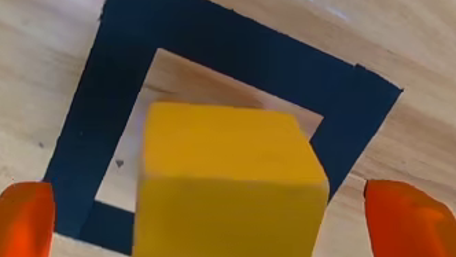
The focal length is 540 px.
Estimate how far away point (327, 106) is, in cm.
18.6
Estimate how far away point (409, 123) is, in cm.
19.0
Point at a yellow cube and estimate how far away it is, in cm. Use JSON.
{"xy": [234, 188], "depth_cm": 11.2}
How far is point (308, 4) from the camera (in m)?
0.170
